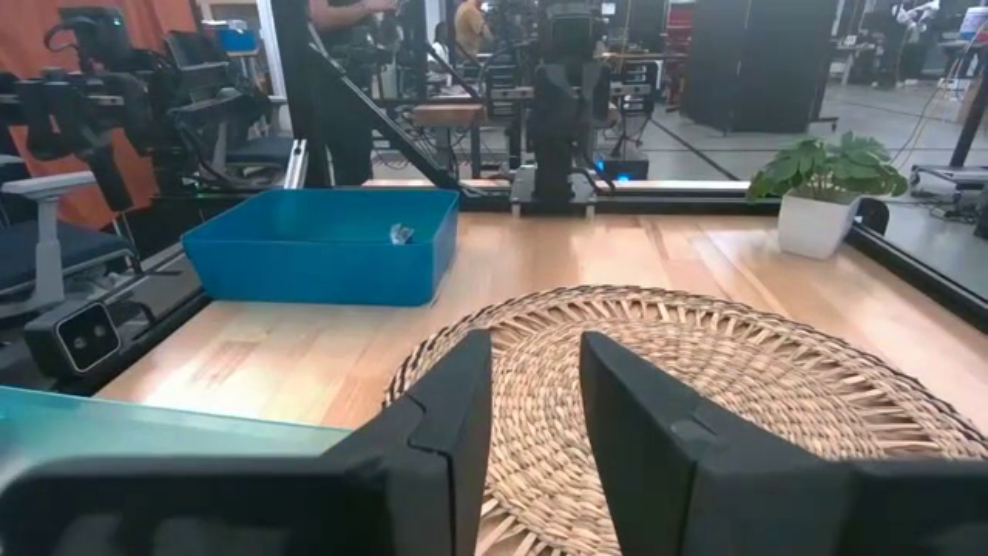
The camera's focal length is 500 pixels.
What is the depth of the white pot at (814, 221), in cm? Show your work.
Actual size ≈ 6.5 cm
Edges: (815, 257), (819, 201)
Apparent size = √((819 - 815)² + (257 - 201)²) = 56 px
Depth = focal length · actual size / apparent size = 500 · 6.5 / 56 = 58.0 cm
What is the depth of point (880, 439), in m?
0.304
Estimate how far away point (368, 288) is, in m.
0.482
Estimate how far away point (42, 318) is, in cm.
36.2
